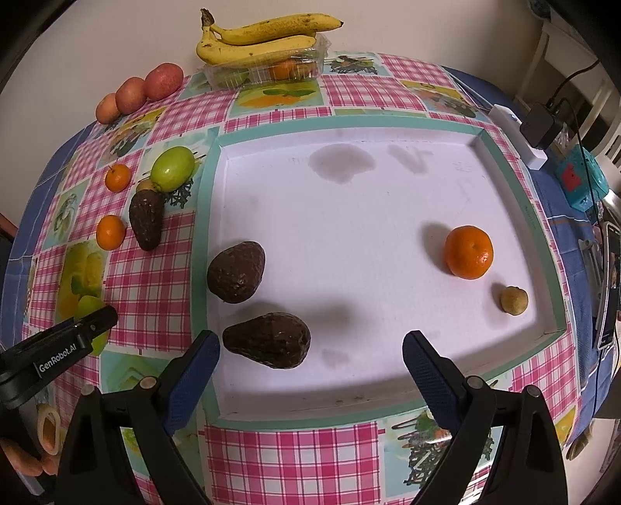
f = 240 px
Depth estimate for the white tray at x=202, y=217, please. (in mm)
161mm from the camera.

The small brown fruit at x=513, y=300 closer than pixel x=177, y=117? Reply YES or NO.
YES

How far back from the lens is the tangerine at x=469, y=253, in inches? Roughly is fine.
About 5in from the camera.

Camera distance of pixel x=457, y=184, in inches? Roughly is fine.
It's about 7in away.

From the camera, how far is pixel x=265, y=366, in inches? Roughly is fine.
Looks like 6in.

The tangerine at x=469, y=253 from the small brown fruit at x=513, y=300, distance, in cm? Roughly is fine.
The distance is about 6cm.

